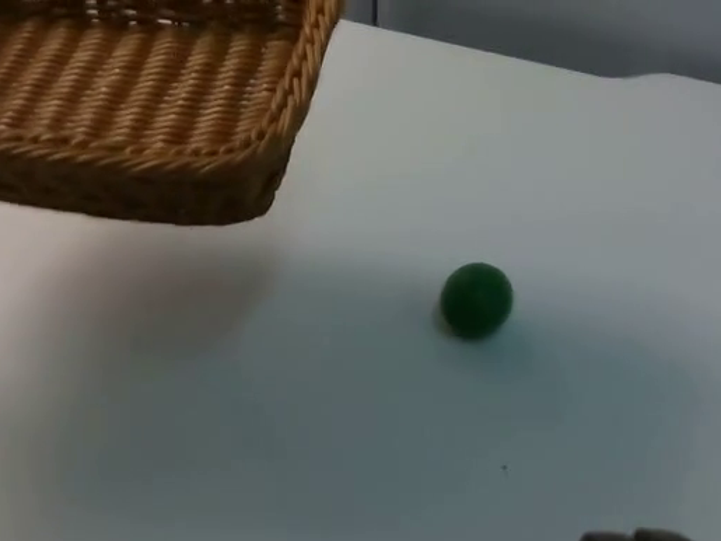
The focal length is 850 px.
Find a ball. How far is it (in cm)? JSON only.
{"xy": [476, 300], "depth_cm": 49.1}
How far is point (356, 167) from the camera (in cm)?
63.8
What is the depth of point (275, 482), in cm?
45.3
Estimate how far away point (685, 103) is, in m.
0.69
